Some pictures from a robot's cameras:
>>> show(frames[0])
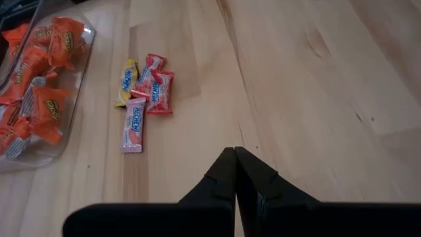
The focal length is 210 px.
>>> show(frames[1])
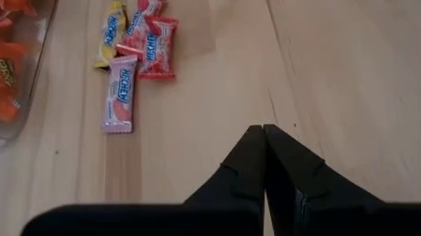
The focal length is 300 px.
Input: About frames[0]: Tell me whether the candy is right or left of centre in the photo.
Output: left
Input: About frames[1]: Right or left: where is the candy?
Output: left
